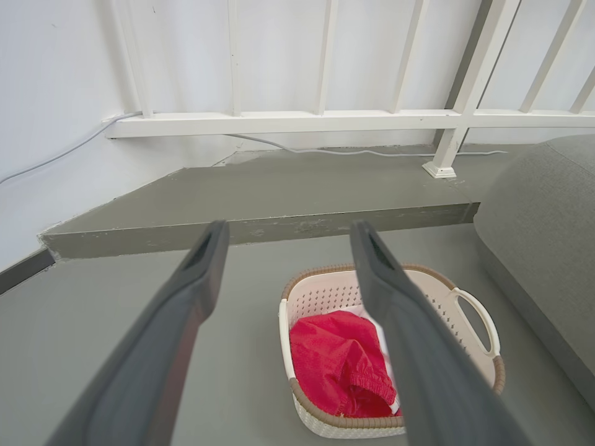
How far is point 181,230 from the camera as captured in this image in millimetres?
665

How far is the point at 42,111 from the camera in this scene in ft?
1.615

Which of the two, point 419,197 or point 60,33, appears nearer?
point 60,33

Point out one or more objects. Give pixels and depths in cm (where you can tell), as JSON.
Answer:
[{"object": "pale cable", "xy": [354, 150]}, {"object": "white railing", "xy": [286, 121], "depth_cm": 69.1}]

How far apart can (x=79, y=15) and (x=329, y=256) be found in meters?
0.684

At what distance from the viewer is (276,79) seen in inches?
34.45

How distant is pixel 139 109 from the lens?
0.624 meters

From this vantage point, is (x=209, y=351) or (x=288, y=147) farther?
(x=288, y=147)

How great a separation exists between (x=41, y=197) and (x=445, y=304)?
2.551 ft

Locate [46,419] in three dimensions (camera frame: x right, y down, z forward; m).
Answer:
(-0.376, 0.298, 0.418)

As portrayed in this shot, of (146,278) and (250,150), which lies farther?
(250,150)

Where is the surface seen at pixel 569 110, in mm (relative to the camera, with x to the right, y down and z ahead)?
(819, -339, 904)

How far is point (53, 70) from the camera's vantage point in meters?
0.481

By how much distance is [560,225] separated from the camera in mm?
489

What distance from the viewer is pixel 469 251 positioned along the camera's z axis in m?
0.770

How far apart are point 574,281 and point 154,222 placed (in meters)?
0.770

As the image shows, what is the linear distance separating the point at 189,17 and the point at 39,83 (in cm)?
35.9

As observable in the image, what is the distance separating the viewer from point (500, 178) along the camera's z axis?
2.009 feet
